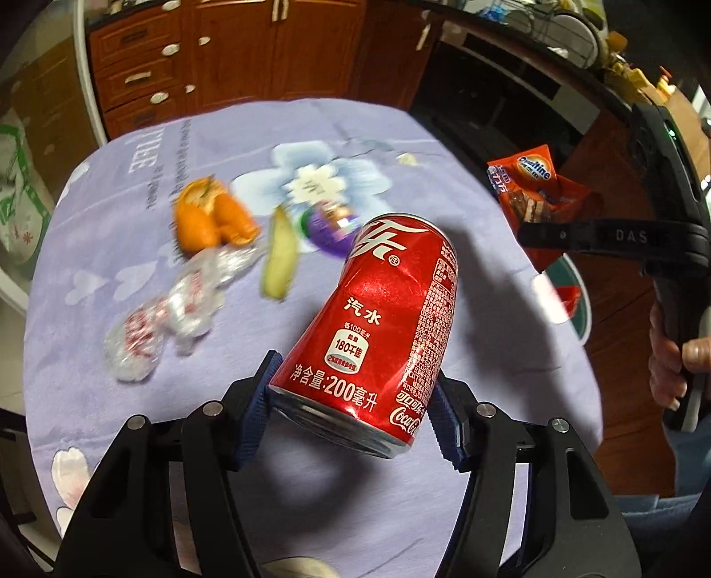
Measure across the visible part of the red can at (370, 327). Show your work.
Physical size: about 4.6 cm
Endpoints: (327, 301), (438, 368)
Size in pixels = sqrt((438 - 327)^2 + (368 - 301)^2) = 130 px
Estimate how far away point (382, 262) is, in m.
0.099
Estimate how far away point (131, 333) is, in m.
0.130
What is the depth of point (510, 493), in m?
0.041
